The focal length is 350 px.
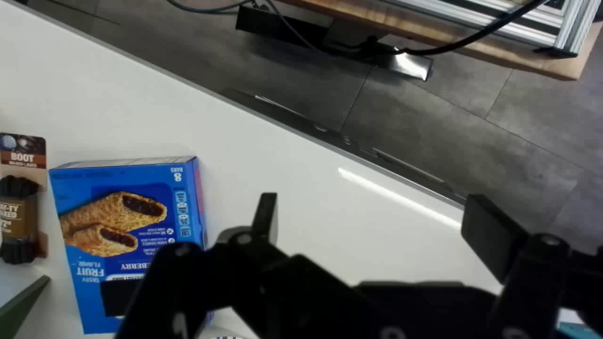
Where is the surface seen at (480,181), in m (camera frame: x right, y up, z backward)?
(0.608, -0.037, -1.191)

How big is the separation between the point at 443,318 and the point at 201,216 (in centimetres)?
34.7

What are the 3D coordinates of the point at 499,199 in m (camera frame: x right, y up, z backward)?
(0.682, -0.101, -1.206)

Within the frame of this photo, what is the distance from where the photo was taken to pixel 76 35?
0.35 m

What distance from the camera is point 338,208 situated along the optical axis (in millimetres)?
407

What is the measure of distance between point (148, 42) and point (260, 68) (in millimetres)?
361

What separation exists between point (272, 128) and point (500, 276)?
0.940 ft

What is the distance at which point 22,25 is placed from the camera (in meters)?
0.35

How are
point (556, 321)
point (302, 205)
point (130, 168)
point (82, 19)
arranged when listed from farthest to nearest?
1. point (82, 19)
2. point (302, 205)
3. point (130, 168)
4. point (556, 321)

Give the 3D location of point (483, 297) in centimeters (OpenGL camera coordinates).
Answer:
(4.8, -3.4, -9.2)

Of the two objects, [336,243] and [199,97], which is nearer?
[199,97]

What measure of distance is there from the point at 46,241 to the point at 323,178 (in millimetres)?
341

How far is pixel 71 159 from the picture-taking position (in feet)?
1.28

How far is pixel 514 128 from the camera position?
1147 millimetres

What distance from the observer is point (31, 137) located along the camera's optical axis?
0.38 meters

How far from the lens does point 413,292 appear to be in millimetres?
93

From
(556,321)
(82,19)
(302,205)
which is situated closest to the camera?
(556,321)

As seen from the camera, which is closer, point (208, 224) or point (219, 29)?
point (208, 224)

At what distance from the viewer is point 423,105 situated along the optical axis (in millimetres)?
1133

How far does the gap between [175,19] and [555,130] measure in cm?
128.3

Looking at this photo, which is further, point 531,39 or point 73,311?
point 73,311

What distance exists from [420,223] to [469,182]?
0.89 m

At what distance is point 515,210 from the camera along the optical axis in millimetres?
1215
